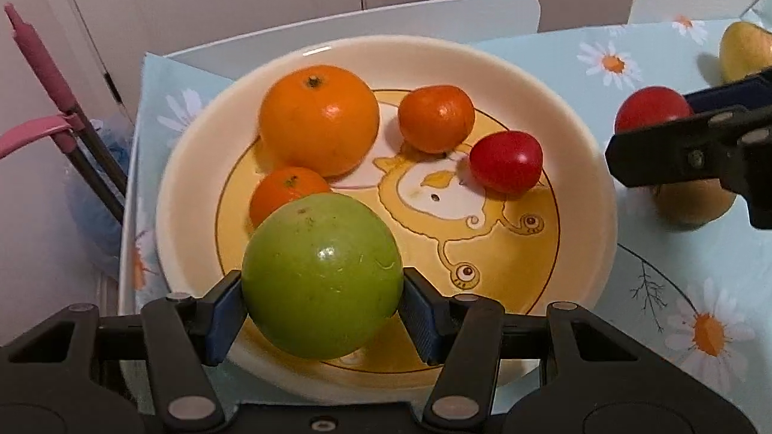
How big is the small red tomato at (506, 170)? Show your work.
Physical size: about 3.0 cm
Endpoints: (506, 130), (506, 196)
Apparent size = 196 - 130 = 66 px
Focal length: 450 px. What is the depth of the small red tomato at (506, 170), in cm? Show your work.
Depth = focal length * physical size / apparent size = 450 * 3.0 / 66 = 20.5 cm
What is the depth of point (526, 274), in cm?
17.3
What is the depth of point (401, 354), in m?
0.16
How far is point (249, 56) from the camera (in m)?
0.26
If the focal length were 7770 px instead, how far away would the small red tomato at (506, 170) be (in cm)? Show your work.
Depth = focal length * physical size / apparent size = 7770 * 3.0 / 66 = 353.2 cm
